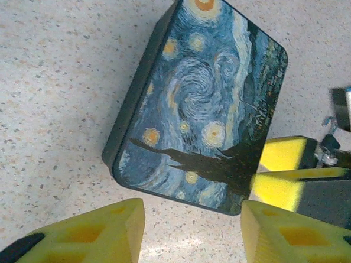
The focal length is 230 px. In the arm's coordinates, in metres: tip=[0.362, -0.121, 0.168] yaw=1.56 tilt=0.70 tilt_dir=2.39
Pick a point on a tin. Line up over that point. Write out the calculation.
Tin: pixel (201, 98)
Where the gripper would land: (136, 177)
Gap right in the picture ≈ 0.052 m
Gap up in the picture ≈ 0.061 m
Picture right, in the arm's axes = (cos(yaw), sin(yaw)) = (cos(1.56), sin(1.56)) = (0.011, 1.000)
Picture up, in the arm's axes = (-sin(yaw), cos(yaw)) = (-1.000, 0.011)
Move = gap right × picture right + gap up × picture up = 0.052 × (0.011, 1.000) + 0.061 × (-1.000, 0.011) = (-0.060, 0.053) m
New position = tip + move = (0.362, -0.121) + (-0.060, 0.053) = (0.302, -0.068) m
Length of the move = √((-0.060)² + 0.053²) = 0.080 m
Lined up already (within 0.02 m)? 0.080 ≥ 0.02, so no
